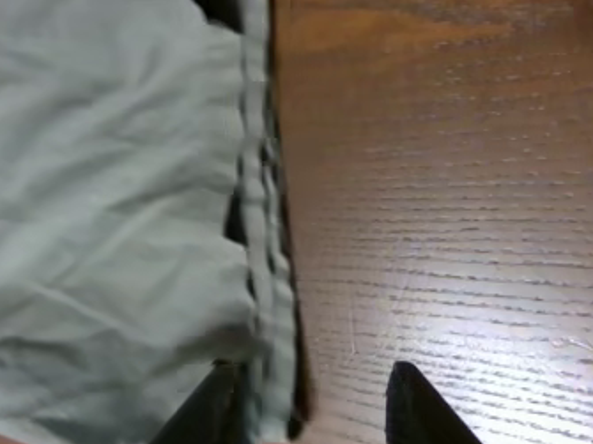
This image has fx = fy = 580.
<question>Camera distance of the surface at (415, 280)? Answer in centimetres. Use a full sentence.</question>
<answer>The surface at (415, 280) is at a depth of 21.1 cm.</answer>
<question>What is the distance between the surface at (114, 140) and the surface at (273, 92), measured point to point? Answer in centimetres. Use a full sentence.</question>
<answer>The segment joining the surface at (114, 140) and the surface at (273, 92) has a length of 8.9 cm.</answer>
<question>What's the distance from my viewpoint to the surface at (114, 140)? Answer in centimetres. Use a full sentence.</question>
<answer>In camera coordinates, the surface at (114, 140) has a depth of 26.8 cm.</answer>
<question>what is distance between the surface at (137, 154) and the surface at (285, 298)
Answer in centimetres. Use a full sentence.</question>
<answer>The 3D distance between the surface at (137, 154) and the surface at (285, 298) comes to 9.4 cm.</answer>
